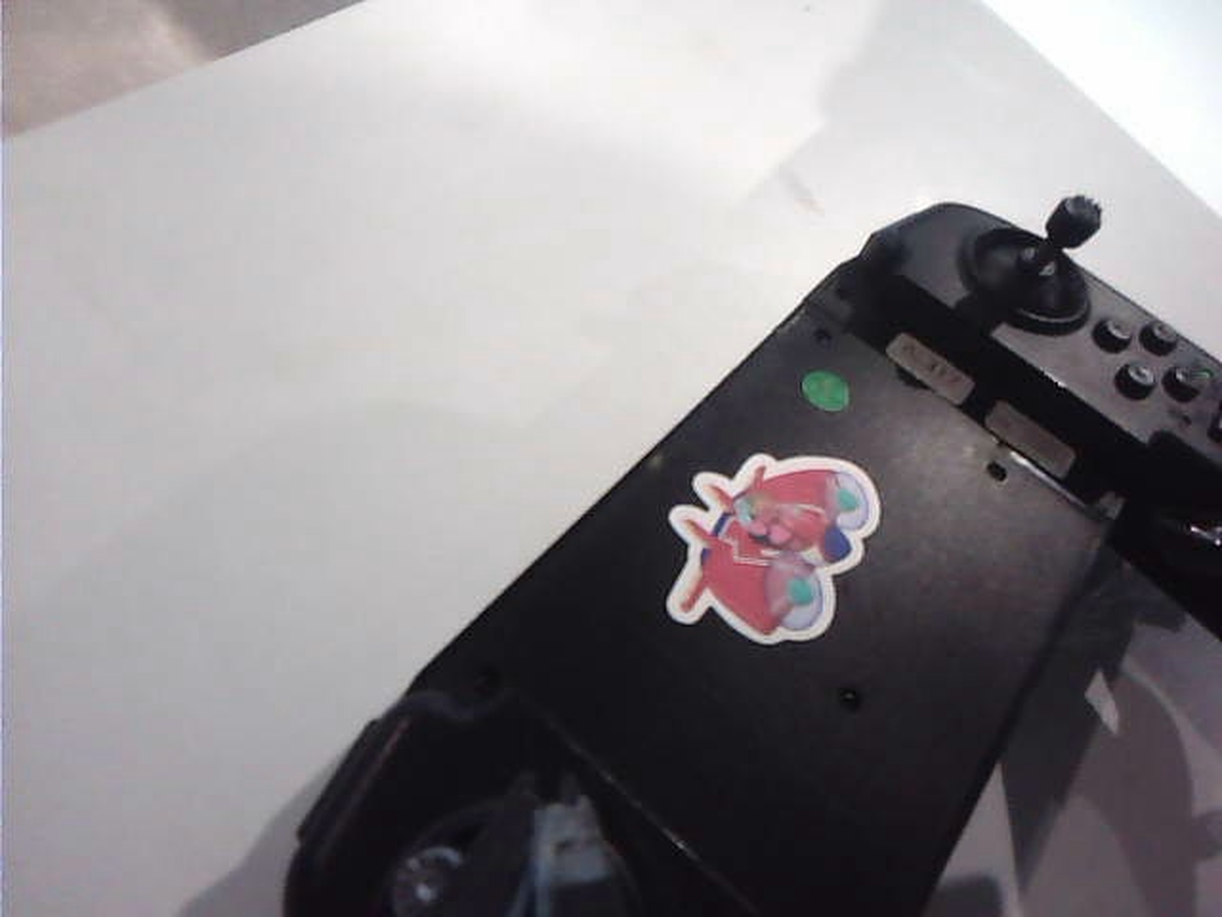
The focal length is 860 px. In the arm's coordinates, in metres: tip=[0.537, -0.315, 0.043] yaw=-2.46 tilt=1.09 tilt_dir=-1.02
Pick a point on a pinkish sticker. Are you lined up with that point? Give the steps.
Pinkish sticker: at (778, 526)
Where the gripper would land, going straight down: (470, 881)
Gap right in the image ≈ 0.048 m
Gap up in the image ≈ 0.061 m
Image right, in the arm's axes = (cos(yaw), sin(yaw)) = (cos(-2.46), sin(-2.46)) = (-0.777, -0.630)
Image up, in the arm's axes = (-sin(yaw), cos(yaw)) = (0.630, -0.777)
Move = gap right × image right + gap up × image up = 0.048 × (-0.777, -0.630) + 0.061 × (0.630, -0.777) = (0.001, -0.078) m
Goal = tip + move = (0.537, -0.315) + (0.001, -0.078) = (0.538, -0.393) m
Length of the move = √(0.001² + (-0.078)²) = 0.078 m
Lined up (within 0.02 m)? 0.078 ≥ 0.02, so no
